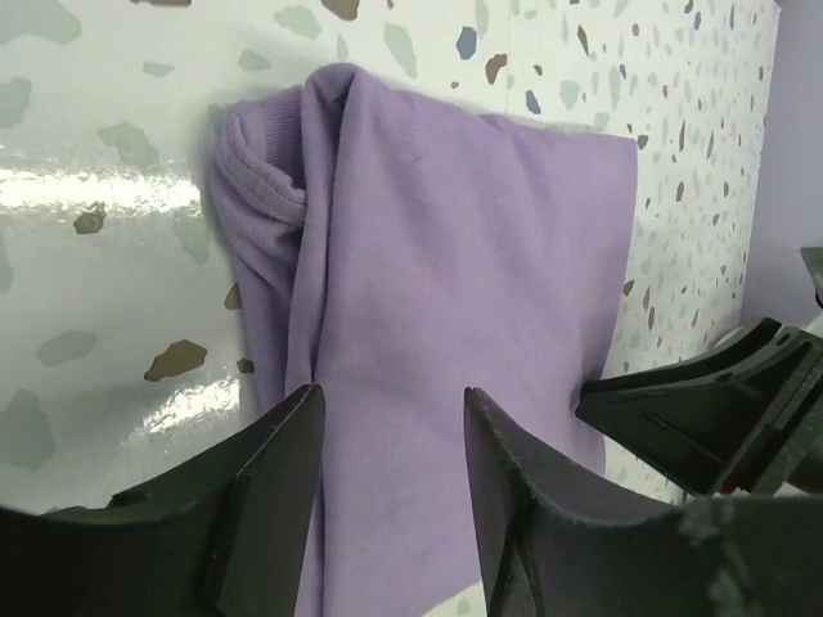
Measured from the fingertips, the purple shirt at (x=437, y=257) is 0.067 metres away.
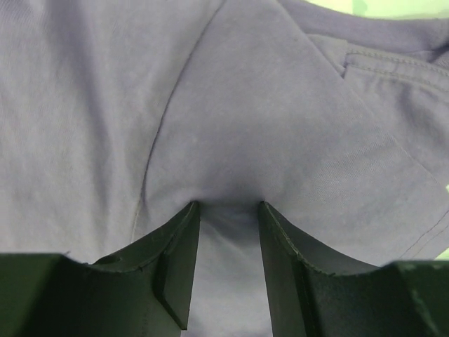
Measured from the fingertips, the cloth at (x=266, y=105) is 0.056 metres away.
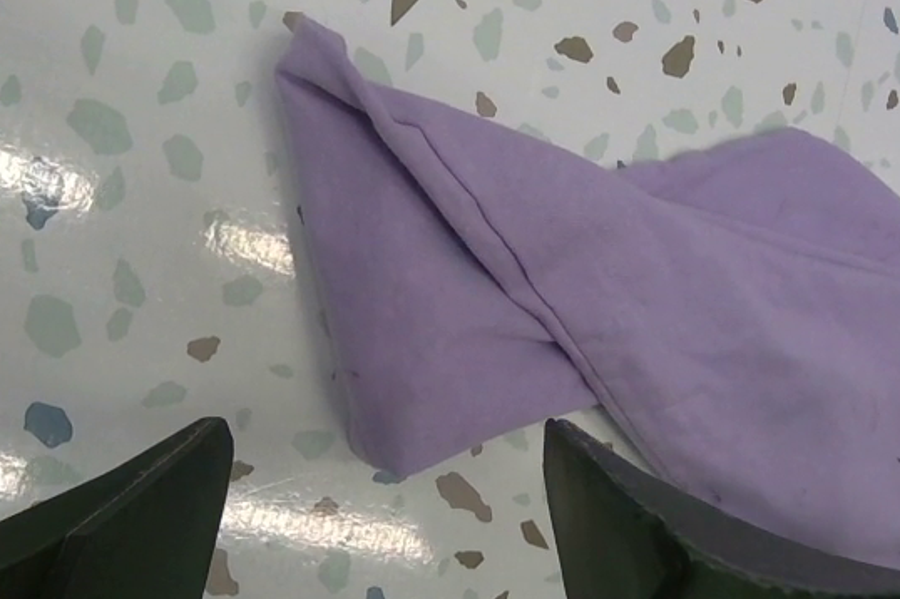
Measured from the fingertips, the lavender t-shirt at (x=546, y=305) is 0.110 metres away.
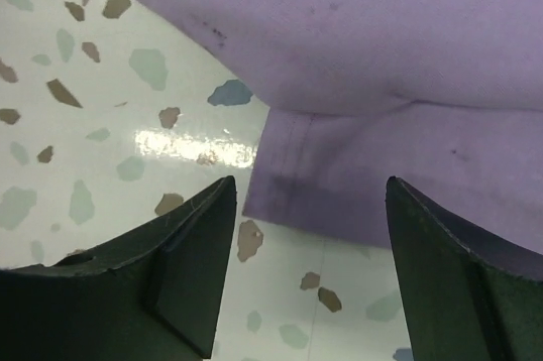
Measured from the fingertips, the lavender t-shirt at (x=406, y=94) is 0.049 metres away.
